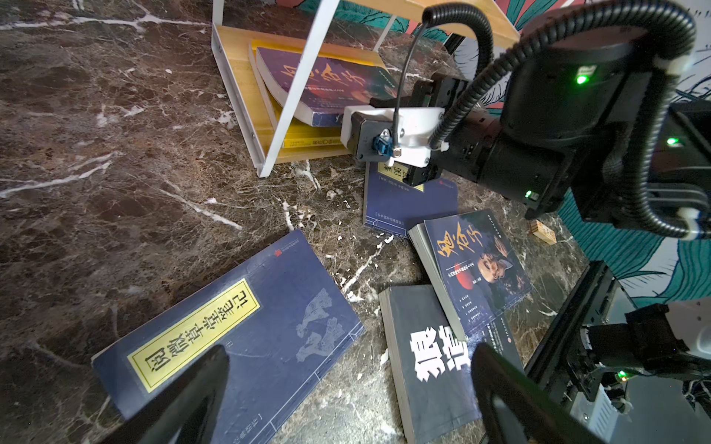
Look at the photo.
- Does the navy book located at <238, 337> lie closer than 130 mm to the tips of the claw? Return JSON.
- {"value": false}
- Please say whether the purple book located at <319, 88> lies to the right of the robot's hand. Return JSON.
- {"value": false}
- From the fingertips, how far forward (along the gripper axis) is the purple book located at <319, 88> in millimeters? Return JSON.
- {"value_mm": 268}
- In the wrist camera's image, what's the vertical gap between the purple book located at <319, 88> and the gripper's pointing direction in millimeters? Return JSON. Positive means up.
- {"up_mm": 80}
